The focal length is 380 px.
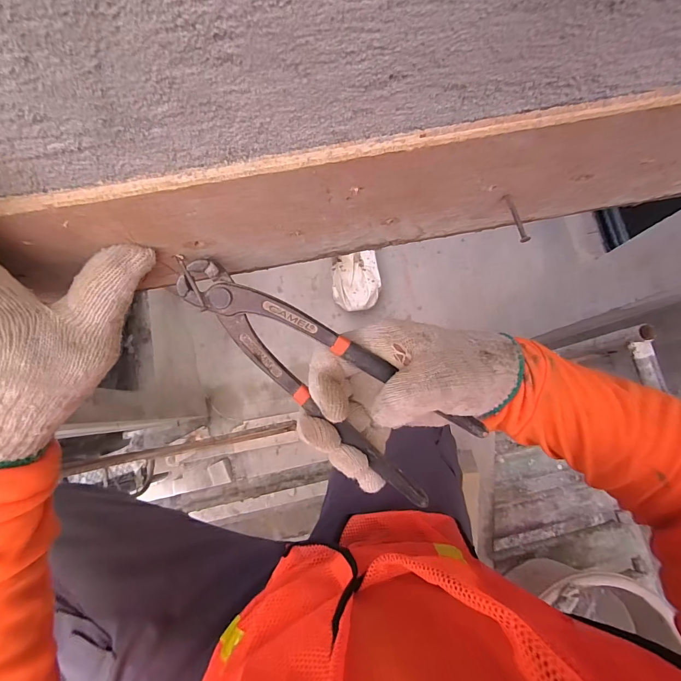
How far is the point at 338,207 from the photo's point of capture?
0.209 meters

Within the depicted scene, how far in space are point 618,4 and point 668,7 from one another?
0.074 feet

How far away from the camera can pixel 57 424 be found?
21.0 cm

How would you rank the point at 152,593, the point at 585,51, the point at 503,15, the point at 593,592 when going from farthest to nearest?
the point at 593,592
the point at 152,593
the point at 585,51
the point at 503,15

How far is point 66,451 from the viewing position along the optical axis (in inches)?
81.54

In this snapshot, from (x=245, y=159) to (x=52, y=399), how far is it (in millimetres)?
159

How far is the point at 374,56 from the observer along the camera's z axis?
131mm

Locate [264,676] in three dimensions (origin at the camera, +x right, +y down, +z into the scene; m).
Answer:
(-0.052, 0.229, 0.256)

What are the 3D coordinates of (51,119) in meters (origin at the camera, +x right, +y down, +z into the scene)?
(-0.101, -0.077, 0.131)

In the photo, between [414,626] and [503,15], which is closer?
[503,15]

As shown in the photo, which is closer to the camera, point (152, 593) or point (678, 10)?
point (678, 10)

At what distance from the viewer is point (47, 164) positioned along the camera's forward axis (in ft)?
0.496

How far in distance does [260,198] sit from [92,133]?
2.78 inches

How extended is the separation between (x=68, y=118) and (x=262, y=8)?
0.079 meters

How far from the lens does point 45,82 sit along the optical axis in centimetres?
11.8

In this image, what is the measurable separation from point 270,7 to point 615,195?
260mm

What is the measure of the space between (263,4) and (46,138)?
0.094m

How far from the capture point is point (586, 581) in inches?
22.92

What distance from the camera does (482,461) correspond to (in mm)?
791

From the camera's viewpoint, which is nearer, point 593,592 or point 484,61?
point 484,61

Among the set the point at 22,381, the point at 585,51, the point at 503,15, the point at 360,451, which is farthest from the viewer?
the point at 360,451

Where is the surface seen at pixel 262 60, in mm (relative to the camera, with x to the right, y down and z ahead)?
(-26, -93, 125)

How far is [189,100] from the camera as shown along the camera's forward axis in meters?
0.134
